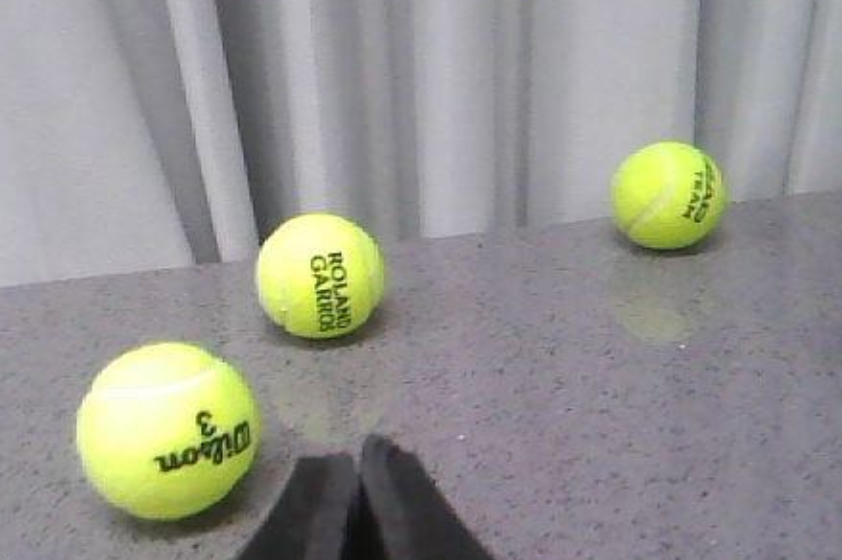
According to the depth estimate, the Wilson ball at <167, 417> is 13in from the camera.
